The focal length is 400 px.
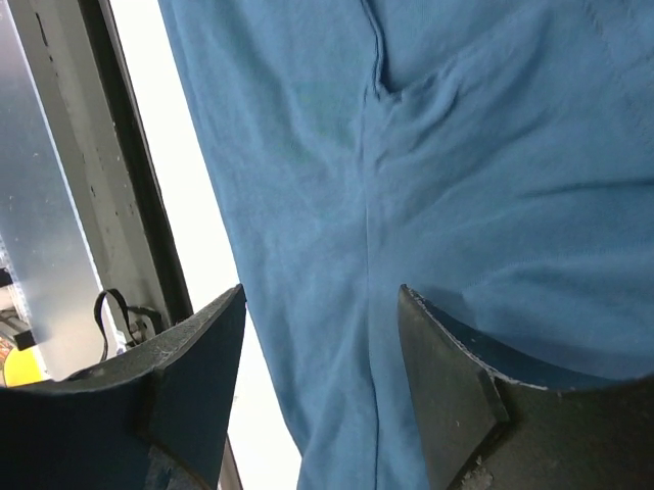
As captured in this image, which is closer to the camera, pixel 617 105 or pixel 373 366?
pixel 617 105

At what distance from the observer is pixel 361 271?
0.570 ft

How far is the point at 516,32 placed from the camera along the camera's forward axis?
4.13 inches

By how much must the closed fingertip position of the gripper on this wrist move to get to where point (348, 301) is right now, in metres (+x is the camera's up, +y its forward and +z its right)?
(-0.005, 0.036, 0.013)

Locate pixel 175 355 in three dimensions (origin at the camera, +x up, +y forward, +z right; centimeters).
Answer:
(-2.4, 8.8, -3.3)

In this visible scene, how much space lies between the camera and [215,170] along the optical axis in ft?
0.69

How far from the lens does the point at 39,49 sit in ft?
1.05

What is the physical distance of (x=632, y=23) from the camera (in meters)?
0.09

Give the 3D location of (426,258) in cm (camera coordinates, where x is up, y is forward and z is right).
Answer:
(-0.5, 15.1, 3.8)

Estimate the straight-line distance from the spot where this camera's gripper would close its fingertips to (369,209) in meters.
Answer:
0.04

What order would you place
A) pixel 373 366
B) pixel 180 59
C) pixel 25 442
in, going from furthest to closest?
pixel 180 59
pixel 373 366
pixel 25 442

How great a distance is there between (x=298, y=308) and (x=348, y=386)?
47 mm

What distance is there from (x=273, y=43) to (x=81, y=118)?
225 mm

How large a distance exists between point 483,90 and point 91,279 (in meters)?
0.42

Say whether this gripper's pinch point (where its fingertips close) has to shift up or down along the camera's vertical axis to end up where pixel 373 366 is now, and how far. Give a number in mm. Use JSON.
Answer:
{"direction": "down", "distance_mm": 34}

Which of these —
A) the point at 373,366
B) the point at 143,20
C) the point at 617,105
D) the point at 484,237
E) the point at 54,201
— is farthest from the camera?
the point at 54,201

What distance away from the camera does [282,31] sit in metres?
0.16

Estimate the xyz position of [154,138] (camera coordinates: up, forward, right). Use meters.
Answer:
(0.071, 0.260, -0.112)

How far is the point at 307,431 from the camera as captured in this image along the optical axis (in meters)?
0.22

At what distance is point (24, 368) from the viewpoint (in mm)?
718

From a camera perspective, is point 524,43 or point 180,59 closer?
point 524,43

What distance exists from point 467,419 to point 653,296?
0.239 feet

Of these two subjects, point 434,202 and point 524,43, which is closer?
point 524,43

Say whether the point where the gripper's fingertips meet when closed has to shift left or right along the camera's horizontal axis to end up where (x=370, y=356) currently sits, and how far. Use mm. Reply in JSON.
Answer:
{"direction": "right", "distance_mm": 22}

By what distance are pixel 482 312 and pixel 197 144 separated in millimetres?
179

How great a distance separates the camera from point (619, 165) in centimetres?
10.3

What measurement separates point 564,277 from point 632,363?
0.099 ft
